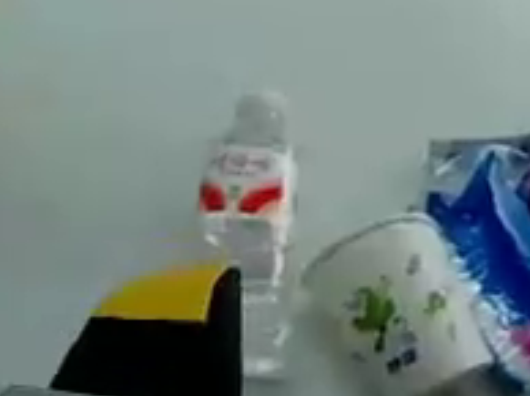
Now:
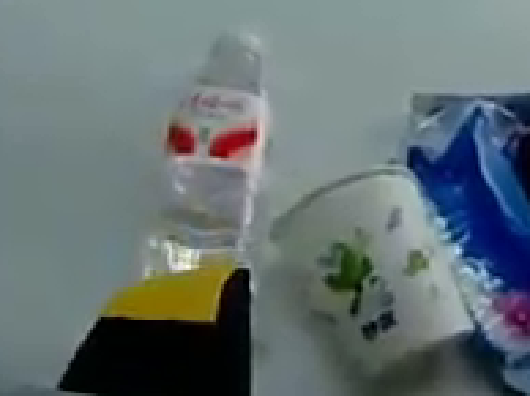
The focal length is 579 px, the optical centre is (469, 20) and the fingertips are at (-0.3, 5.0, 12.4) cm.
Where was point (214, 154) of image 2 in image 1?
[243, 210]
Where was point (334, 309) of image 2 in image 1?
[361, 348]
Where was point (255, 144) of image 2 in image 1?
[282, 199]
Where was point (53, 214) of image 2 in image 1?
[92, 270]
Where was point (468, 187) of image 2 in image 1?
[485, 227]
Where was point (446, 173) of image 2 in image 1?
[464, 215]
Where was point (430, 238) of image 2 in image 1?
[449, 279]
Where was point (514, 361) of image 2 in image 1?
out of view
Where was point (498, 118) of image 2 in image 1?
[512, 160]
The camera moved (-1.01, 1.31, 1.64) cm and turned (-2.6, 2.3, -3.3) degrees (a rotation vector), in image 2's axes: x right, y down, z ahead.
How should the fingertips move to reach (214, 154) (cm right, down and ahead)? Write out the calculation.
Same point in image 1: (243, 210)
Lens distortion: too large to triangulate
Depth ≈ 23.1 cm
Right of the camera ≈ -11.2 cm
Down from the camera ≈ 5.9 cm
From the fingertips = (right, down, depth) - fingertips = (-11.2, 5.9, 23.1) - (-0.3, 5.0, 12.4) = (-10.9, 0.9, 10.7) cm
Is that point where the fingertips would close? no
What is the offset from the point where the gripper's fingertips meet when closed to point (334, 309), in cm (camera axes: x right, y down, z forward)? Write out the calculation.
Same point in image 1: (361, 348)
Lens distortion: too large to triangulate
Depth ≈ 21.1 cm
Right of the camera ≈ -5.5 cm
Down from the camera ≈ 11.8 cm
From the fingertips = (right, down, depth) - fingertips = (-5.5, 11.8, 21.1) - (-0.3, 5.0, 12.4) = (-5.2, 6.8, 8.7) cm
Is that point where the fingertips would close? no
